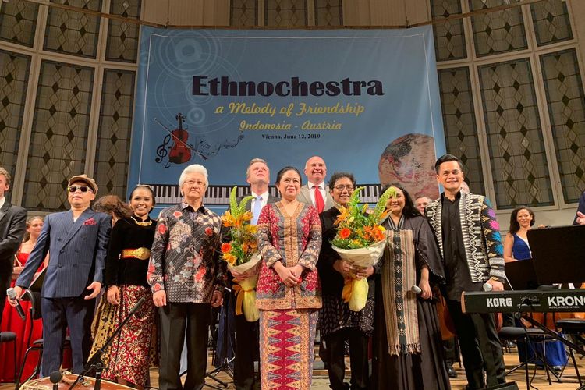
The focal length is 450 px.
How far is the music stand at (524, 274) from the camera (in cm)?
311.3
